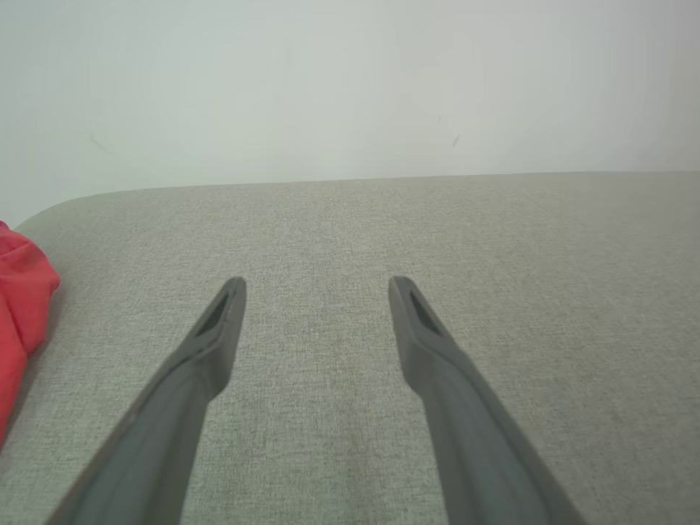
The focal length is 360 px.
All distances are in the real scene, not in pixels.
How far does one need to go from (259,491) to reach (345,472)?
1.62 inches

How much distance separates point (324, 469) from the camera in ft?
0.532

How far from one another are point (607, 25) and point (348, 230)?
0.568m

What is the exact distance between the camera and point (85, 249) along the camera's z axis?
0.988 feet

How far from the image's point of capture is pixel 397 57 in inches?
21.89

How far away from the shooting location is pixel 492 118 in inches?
24.48

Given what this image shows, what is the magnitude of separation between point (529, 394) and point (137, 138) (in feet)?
2.128

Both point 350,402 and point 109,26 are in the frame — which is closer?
point 350,402

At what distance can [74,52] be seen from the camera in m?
0.483

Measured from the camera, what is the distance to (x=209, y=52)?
51.5 cm

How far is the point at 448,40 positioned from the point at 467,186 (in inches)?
10.88

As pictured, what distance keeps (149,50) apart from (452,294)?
1.842 ft

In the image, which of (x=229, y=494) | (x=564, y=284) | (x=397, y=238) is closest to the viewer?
(x=229, y=494)

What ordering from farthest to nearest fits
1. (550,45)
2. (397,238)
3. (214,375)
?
(550,45), (397,238), (214,375)

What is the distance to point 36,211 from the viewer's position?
0.599 m

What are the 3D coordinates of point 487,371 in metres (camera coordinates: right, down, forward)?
(0.078, 0.063, 0.206)

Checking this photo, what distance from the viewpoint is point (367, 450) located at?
0.170 m

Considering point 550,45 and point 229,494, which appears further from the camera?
point 550,45

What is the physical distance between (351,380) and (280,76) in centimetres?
51.1

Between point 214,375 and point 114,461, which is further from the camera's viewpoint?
point 214,375

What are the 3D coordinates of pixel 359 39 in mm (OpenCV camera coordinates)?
(13, -334, 536)

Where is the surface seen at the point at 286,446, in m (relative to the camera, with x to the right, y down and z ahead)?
(-0.031, 0.092, 0.168)

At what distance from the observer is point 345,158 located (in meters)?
0.628
